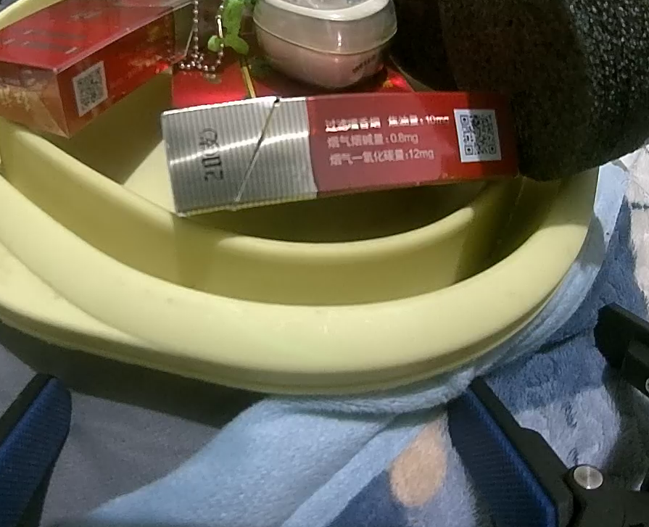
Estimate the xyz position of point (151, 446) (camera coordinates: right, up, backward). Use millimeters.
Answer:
(-40, -44, -94)

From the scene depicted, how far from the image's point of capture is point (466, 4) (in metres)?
0.092

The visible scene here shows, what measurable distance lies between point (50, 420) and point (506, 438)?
0.100 m

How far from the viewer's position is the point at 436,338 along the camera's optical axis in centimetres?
7.5

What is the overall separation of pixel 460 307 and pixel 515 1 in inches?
2.60

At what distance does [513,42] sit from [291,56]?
0.182ft

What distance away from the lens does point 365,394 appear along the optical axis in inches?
3.32

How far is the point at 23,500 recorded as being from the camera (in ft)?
0.216

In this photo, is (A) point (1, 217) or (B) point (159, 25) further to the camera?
(B) point (159, 25)

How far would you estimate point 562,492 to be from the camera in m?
0.064

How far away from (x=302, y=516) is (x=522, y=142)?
96 mm

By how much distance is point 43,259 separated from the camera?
0.076 metres

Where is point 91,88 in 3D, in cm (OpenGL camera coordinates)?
(-5.9, 4.5, -9.6)

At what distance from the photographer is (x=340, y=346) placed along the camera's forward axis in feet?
0.236

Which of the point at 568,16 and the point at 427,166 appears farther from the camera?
the point at 427,166

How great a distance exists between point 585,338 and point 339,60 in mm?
111

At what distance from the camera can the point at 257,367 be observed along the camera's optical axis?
0.071 m

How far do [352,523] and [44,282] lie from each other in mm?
84

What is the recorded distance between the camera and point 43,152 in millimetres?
97

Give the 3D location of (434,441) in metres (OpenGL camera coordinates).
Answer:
(0.028, -0.043, -0.101)
